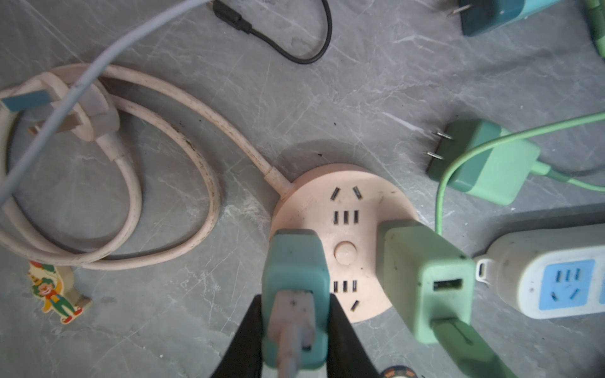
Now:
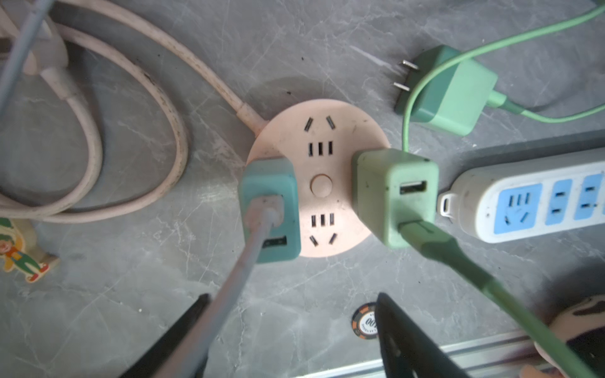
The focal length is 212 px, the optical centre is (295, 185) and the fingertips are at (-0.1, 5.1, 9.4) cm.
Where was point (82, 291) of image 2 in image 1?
[109, 333]
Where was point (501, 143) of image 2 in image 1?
[543, 208]
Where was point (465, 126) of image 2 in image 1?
[505, 198]
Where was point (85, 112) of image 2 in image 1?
[130, 170]
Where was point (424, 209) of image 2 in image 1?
[460, 307]
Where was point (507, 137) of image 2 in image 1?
[549, 202]
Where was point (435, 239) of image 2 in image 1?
[476, 356]
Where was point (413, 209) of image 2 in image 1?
[448, 306]
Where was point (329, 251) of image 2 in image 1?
[351, 318]
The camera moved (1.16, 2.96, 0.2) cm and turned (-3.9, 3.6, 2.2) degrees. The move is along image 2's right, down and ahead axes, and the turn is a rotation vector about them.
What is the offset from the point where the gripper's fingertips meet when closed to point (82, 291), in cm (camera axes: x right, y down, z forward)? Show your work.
In image 1: (109, 333)
Lens distortion: small
With the camera's turn undone = (109, 333) rotated by (3.9, -3.6, -2.2) degrees = (99, 327)
Disparity in y = 327 - 291 = 36 px
Pixels from centre = 327 - 185 = 142 px
Depth = (focal length × move down - pixels from centre × move ahead) / disparity = (212 × 2.96 - 142 × 0.2) / 36 = (627.52 - 28.4) / 36 = 599.12 / 36 = 16.6 cm
Right of the camera ≈ -16.6 cm
Down from the camera ≈ 7.9 cm
Offset = (right, down, depth) - fingertips = (-16.6, 7.9, 16.6) - (-0.1, 5.1, 9.4) = (-16.5, 2.8, 7.2) cm
If I closed now, would that point be between the fingertips? no
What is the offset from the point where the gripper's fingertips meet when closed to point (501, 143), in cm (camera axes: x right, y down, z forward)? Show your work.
In image 1: (543, 208)
Lens distortion: small, but non-square pixels can throw off triangulation
Depth by eye ≈ 17.3 cm
Right of the camera ≈ 16.9 cm
Down from the camera ≈ -3.1 cm
Offset = (right, down, depth) - fingertips = (16.9, -3.1, 17.3) - (-0.1, 5.1, 9.4) = (17.0, -8.2, 7.9) cm
If I closed now, would that point be between the fingertips? no
